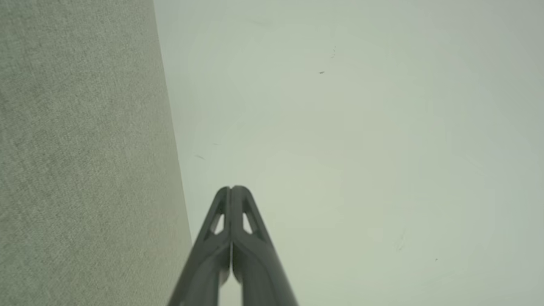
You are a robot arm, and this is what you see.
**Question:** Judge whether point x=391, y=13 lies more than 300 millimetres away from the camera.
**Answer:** yep

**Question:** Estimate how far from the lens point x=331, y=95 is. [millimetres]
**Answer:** approximately 554 millimetres

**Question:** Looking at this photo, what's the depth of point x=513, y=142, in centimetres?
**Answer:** approximately 59.5 centimetres

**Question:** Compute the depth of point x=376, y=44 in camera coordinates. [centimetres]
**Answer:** approximately 53.2 centimetres

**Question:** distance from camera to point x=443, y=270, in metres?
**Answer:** approximately 0.686 metres

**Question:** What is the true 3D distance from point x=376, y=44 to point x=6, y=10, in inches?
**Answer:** approximately 19.9 inches

